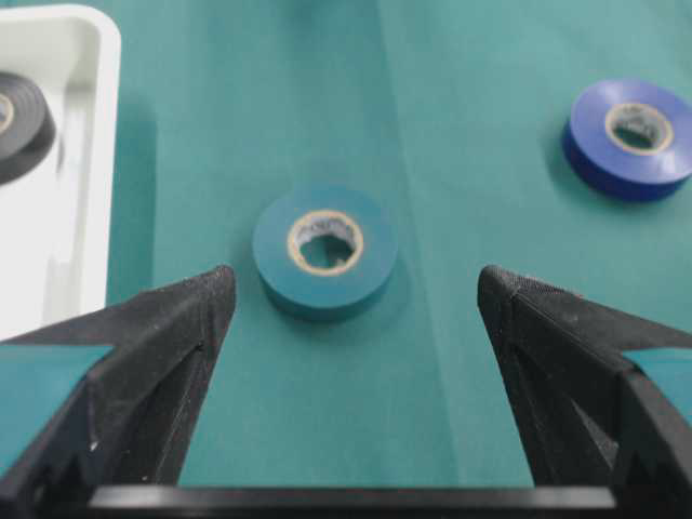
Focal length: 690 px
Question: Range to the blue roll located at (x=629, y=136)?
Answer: About 16.1 inches

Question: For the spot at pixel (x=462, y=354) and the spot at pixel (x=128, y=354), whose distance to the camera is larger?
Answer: The spot at pixel (x=462, y=354)

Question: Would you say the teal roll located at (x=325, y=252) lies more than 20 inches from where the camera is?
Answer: No

